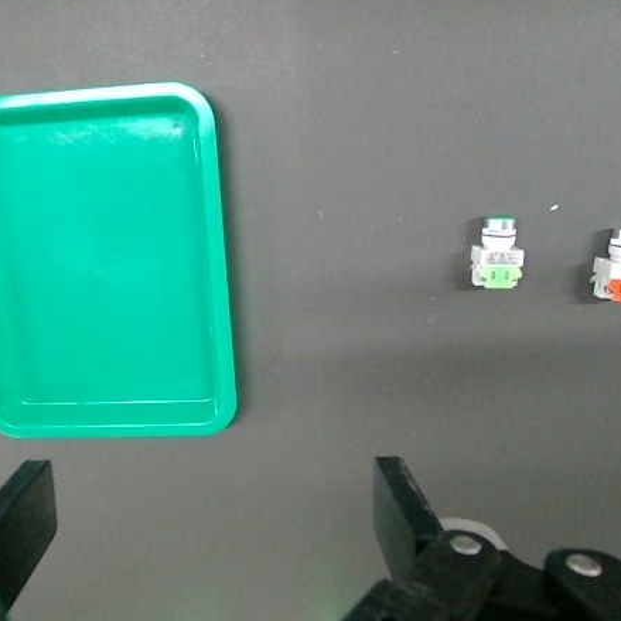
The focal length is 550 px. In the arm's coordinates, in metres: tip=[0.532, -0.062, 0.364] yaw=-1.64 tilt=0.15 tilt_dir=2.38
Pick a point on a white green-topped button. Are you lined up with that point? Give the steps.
White green-topped button: at (497, 258)
Where the gripper would land: (277, 272)
Gap right in the picture ~ 0.193 m
Gap up in the picture ~ 0.017 m
Picture right, in the arm's axes = (cos(yaw), sin(yaw)) = (cos(-1.64), sin(-1.64)) = (-0.069, -0.998)
Picture up, in the arm's axes = (-sin(yaw), cos(yaw)) = (0.998, -0.069)
Move = gap right * picture right + gap up * picture up = 0.193 * (-0.069, -0.998) + 0.017 * (0.998, -0.069) = (0.004, -0.194) m
Target = tip + move = (0.532, -0.062) + (0.004, -0.194) = (0.536, -0.256) m
Length of the move = sqrt(0.004**2 + (-0.194)**2) = 0.194 m
Lined up (within 0.02 m)? 0.194 >= 0.02, so no
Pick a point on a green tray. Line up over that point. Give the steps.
Green tray: at (215, 228)
Where the gripper would land: (277, 272)
Gap right in the picture ~ -0.053 m
Gap up in the picture ~ 0.046 m
Picture right, in the arm's axes = (cos(yaw), sin(yaw)) = (cos(-1.64), sin(-1.64)) = (-0.069, -0.998)
Picture up, in the arm's axes = (-sin(yaw), cos(yaw)) = (0.998, -0.069)
Move = gap right * picture right + gap up * picture up = -0.053 * (-0.069, -0.998) + 0.046 * (0.998, -0.069) = (0.050, 0.050) m
Target = tip + move = (0.532, -0.062) + (0.050, 0.050) = (0.582, -0.012) m
Length of the move = sqrt(0.050**2 + 0.050**2) = 0.071 m
Lined up to begin with (within 0.02 m)? 0.071 >= 0.02, so no
